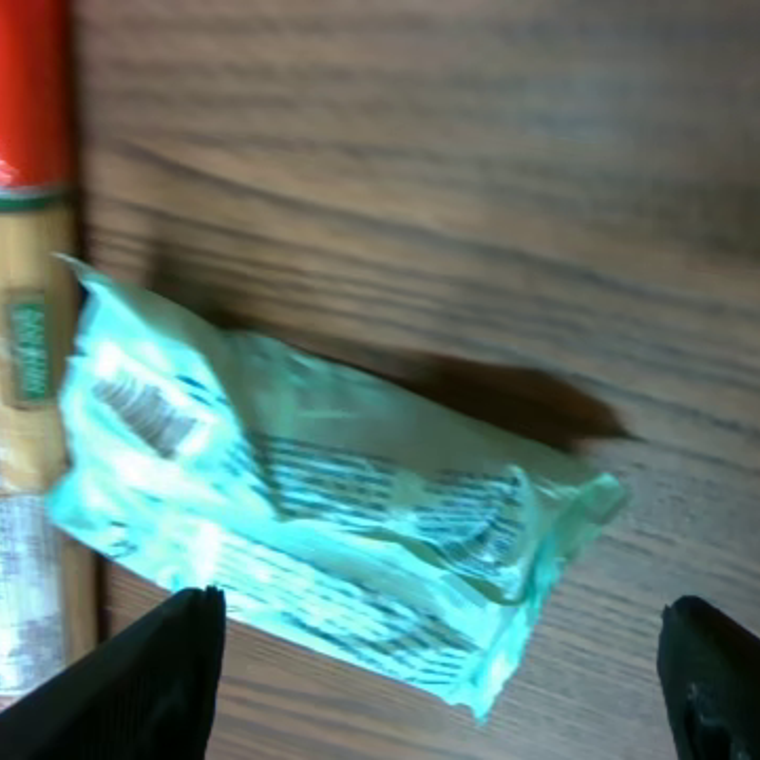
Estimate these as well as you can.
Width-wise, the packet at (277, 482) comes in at 6 centimetres.
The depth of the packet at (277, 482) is 14 centimetres.
